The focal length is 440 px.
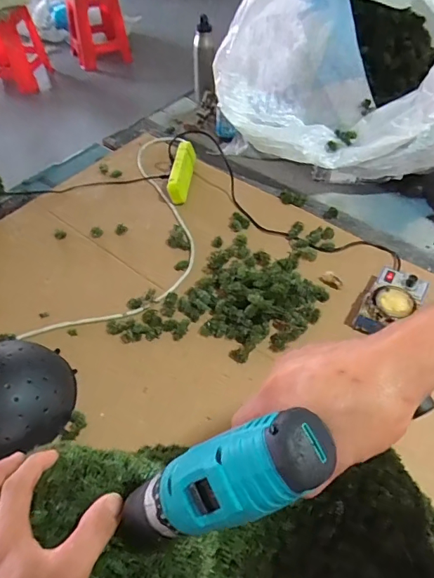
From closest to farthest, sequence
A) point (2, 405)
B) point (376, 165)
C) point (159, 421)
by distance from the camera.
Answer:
point (2, 405), point (159, 421), point (376, 165)

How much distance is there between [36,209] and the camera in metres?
1.06

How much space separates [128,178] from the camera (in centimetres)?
114.5

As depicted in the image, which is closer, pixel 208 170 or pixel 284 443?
pixel 284 443

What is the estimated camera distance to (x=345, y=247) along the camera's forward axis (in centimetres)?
97.4

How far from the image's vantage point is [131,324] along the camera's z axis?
845 millimetres

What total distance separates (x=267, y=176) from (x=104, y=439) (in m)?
0.78

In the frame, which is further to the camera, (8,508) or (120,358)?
(120,358)

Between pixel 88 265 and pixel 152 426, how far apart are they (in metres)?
0.40

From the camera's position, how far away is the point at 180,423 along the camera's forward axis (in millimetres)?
733

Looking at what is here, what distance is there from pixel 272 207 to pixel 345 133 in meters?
0.23

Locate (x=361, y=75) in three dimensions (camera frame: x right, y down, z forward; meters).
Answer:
(0.338, -0.501, 1.033)

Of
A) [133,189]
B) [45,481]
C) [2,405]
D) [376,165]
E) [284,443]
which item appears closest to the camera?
[284,443]

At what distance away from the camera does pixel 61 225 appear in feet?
3.35

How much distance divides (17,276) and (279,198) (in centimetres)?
62.9

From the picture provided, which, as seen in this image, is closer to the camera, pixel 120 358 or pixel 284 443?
pixel 284 443

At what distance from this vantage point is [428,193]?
43.89 inches

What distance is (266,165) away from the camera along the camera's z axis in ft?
3.86

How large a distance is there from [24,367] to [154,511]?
47.3 centimetres

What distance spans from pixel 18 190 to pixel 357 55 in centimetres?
88.8

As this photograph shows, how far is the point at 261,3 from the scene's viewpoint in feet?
3.24

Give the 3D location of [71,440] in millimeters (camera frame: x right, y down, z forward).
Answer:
(-230, 240, 700)

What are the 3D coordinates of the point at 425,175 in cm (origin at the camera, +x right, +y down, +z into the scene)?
(52.1, -28.3, 109.9)
